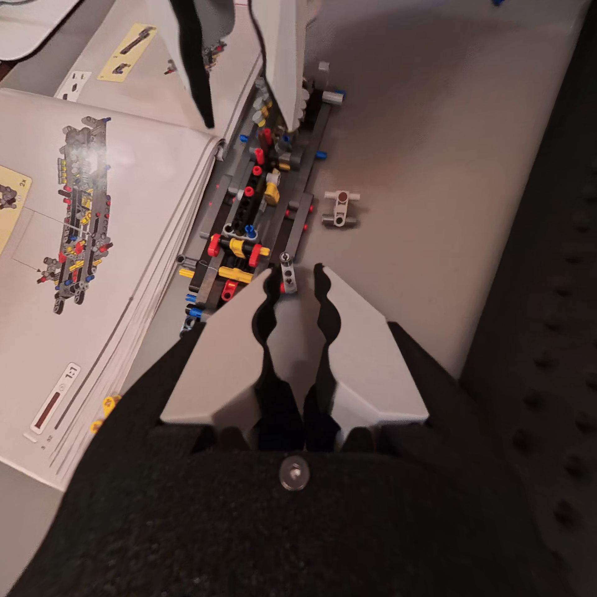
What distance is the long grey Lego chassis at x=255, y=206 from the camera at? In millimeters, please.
167

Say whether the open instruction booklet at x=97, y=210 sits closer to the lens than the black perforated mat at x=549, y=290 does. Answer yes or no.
No.

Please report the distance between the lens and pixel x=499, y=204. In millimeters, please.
178

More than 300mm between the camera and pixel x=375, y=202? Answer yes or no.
No.

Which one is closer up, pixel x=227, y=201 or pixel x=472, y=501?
pixel x=472, y=501

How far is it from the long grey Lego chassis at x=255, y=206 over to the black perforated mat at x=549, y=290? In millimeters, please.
181

